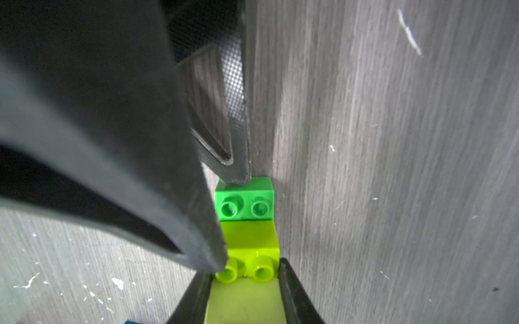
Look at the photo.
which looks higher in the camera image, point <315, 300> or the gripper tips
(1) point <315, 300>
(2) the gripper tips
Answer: (2) the gripper tips
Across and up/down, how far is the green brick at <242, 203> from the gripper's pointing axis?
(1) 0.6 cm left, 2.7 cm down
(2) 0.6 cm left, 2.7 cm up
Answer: (2) 0.6 cm left, 2.7 cm up
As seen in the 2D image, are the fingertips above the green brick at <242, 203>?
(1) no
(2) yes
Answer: (1) no
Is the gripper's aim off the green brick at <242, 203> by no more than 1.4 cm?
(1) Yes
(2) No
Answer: (2) No
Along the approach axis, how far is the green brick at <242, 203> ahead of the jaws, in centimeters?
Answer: 1.5 cm
